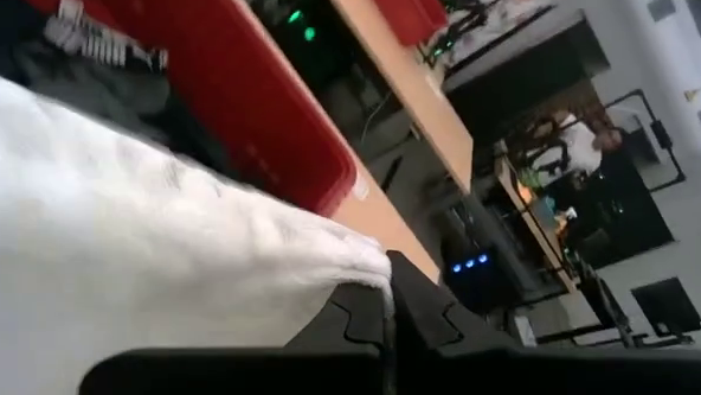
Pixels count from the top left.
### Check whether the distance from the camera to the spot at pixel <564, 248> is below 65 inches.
No.

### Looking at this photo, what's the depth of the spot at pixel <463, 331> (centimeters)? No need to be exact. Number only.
6

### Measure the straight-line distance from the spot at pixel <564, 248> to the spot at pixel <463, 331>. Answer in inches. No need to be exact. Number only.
122

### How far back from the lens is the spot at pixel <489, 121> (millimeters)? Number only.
3522

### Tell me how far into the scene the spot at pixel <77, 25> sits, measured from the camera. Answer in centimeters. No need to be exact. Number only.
46

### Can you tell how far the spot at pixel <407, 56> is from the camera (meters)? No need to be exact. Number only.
2.25

